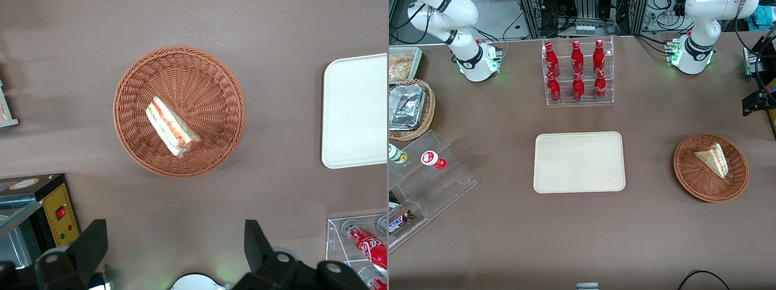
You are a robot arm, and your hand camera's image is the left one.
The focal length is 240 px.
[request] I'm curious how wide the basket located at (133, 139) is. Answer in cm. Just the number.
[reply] 28.9
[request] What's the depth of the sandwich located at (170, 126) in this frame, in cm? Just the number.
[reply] 48.2
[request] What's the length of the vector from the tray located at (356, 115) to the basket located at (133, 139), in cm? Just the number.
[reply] 54.1
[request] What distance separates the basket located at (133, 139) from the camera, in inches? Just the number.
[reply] 21.9
